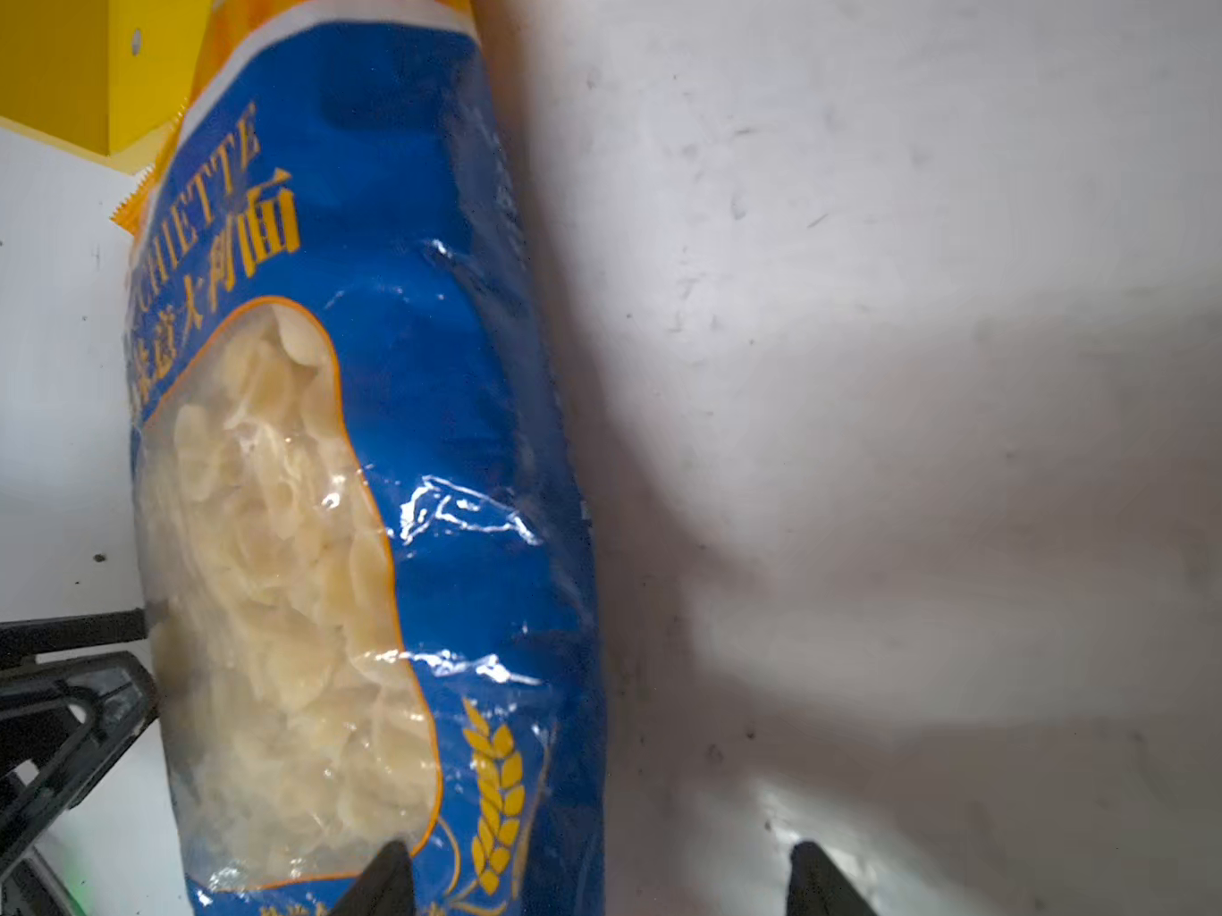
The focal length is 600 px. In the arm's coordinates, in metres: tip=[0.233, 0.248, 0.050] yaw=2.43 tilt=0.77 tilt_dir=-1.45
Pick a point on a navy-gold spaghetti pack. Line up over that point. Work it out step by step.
Navy-gold spaghetti pack: at (365, 519)
Going straight down, the gripper lands at: (699, 790)
Offset right in the image ≈ -0.048 m
Offset up in the image ≈ 0.052 m
Image right, in the arm's axes = (cos(yaw), sin(yaw)) = (cos(2.43), sin(2.43)) = (-0.757, 0.653)
Image up, in the arm's axes = (-sin(yaw), cos(yaw)) = (-0.653, -0.757)
Move = offset right × image right + offset up × image up = -0.048 × (-0.757, 0.653) + 0.052 × (-0.653, -0.757) = (0.002, -0.071) m
Goal = tip + move = (0.233, 0.248) + (0.002, -0.071) = (0.235, 0.177) m
Distance to move = √(0.002² + (-0.071)²) = 0.071 m
Lined up to begin with (within 0.02 m)? 0.071 ≥ 0.02, so no
